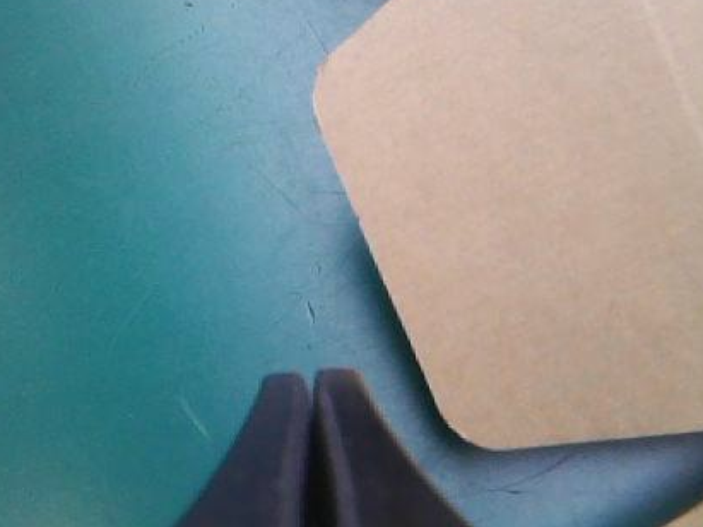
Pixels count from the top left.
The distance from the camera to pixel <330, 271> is 12.1 inches.
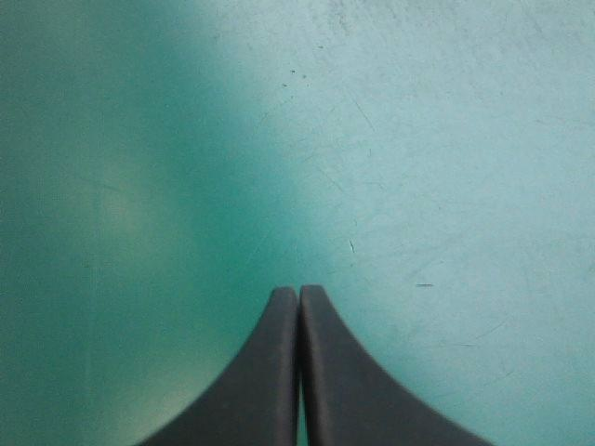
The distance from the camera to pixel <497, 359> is 10.5 inches.
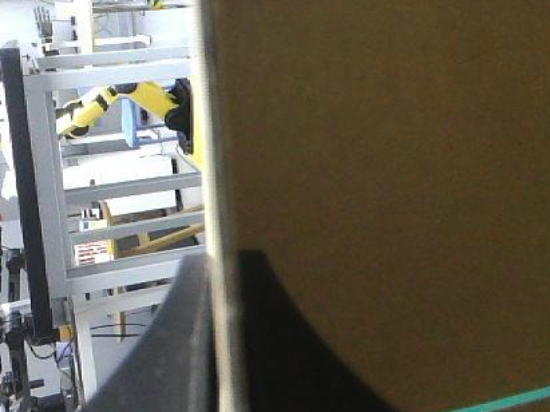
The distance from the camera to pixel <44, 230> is 52.7 inches.
